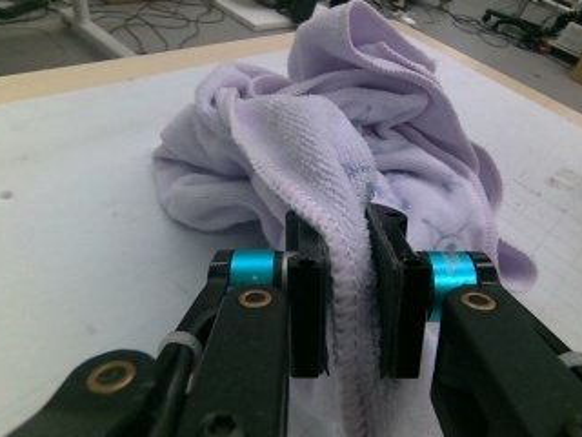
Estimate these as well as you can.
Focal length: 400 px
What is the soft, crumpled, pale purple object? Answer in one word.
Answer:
Towel
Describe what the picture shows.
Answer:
A black gripper with bright blue parts is pinching the edge of a crumpled light purple towel on a white tabletop.
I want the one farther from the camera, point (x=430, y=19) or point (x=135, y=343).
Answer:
point (x=430, y=19)
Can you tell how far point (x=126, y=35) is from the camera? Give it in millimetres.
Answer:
Maybe 1814 mm.
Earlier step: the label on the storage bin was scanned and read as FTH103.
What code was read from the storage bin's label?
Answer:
The storage bin's label was read as FTH103.
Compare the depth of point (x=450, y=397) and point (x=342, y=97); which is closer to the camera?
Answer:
Point (x=450, y=397).
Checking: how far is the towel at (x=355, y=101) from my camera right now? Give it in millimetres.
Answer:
194 mm or so.
